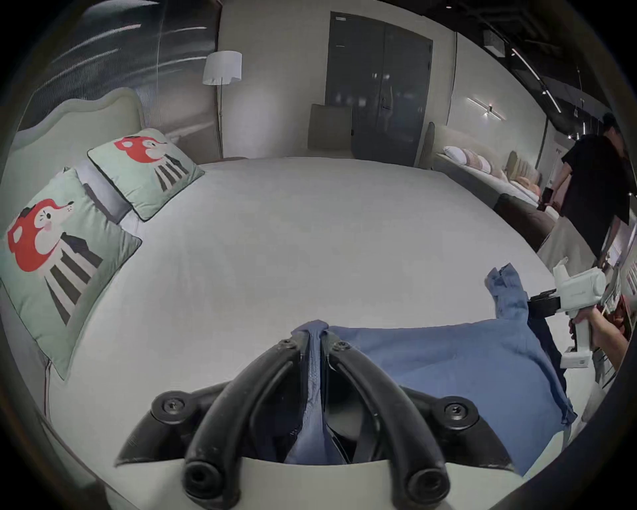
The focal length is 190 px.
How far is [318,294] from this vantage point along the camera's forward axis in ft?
0.950

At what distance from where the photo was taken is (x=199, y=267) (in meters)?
0.315

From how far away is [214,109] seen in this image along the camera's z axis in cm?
158.6

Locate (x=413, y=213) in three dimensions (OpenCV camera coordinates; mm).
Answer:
(284, -122, 512)

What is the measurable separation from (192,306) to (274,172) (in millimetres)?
631

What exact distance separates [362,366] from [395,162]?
3.032 meters

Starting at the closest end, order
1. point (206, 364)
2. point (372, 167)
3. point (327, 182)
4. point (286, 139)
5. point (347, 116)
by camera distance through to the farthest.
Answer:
1. point (206, 364)
2. point (327, 182)
3. point (372, 167)
4. point (347, 116)
5. point (286, 139)

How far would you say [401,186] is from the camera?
0.688m

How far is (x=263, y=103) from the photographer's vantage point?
1722 mm

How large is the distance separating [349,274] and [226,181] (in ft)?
2.022

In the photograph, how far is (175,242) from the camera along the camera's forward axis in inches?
14.39

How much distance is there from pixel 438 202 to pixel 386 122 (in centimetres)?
221.3

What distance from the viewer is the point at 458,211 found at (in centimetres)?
57.9

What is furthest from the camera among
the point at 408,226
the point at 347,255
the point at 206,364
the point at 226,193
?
the point at 226,193

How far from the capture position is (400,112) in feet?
6.408

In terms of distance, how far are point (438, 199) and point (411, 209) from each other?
0.233 metres

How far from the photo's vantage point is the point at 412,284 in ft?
1.019

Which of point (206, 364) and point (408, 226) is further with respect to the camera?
point (408, 226)

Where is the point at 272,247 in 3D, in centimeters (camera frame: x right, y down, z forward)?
(-9.2, -1.4, 36.7)

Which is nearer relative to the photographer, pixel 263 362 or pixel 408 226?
pixel 263 362

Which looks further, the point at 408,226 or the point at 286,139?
the point at 286,139

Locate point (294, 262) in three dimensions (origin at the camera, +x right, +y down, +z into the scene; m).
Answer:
(-0.044, 0.015, 0.337)

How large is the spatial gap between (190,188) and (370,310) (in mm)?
767
